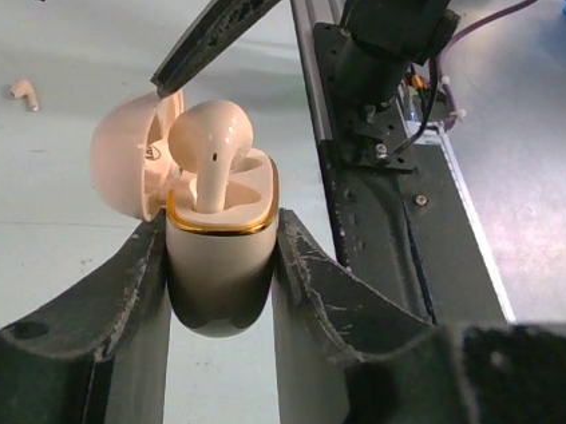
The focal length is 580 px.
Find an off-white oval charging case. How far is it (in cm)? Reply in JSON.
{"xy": [218, 242], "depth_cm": 10.8}
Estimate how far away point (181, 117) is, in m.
0.121
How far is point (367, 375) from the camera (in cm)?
4.4
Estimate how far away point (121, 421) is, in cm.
6.8
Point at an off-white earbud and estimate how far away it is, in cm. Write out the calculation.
Location: (210, 134)
Opposite edges: (183, 169), (252, 139)
Apparent size = √((252 - 183)² + (169 - 139)²) = 75 px
Real size ≈ 1.6 cm
Distance = focal length · real size / apparent size = 580 · 1.6 / 75 = 12.4 cm
